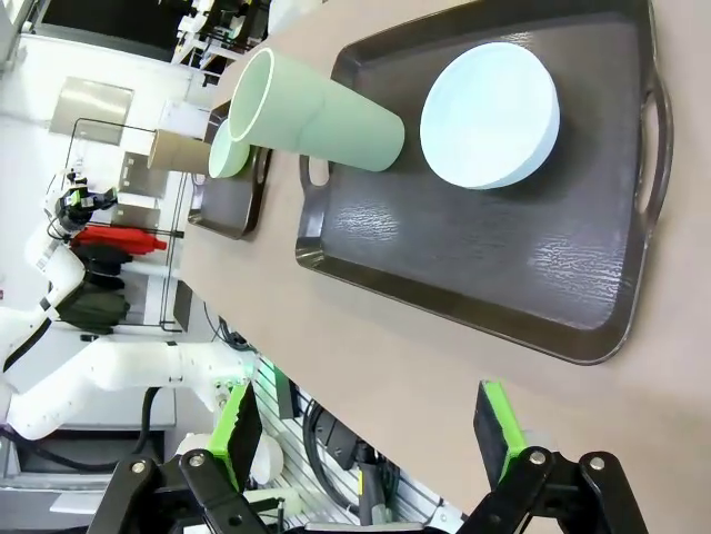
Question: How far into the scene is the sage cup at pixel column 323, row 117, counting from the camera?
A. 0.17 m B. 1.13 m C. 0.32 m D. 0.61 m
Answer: C. 0.32 m

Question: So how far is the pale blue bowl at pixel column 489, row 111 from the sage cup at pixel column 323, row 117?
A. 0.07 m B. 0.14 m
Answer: B. 0.14 m

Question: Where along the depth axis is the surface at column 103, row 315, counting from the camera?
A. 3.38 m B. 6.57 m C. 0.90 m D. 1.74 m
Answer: A. 3.38 m

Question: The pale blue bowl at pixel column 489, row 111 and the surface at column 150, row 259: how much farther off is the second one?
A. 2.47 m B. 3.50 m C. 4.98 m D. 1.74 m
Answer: B. 3.50 m

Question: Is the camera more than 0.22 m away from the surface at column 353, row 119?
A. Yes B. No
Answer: A. Yes

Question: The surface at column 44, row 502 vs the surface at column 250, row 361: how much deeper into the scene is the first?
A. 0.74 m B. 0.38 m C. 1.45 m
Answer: C. 1.45 m

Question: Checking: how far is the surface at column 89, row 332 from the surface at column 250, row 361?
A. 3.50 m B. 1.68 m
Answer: A. 3.50 m

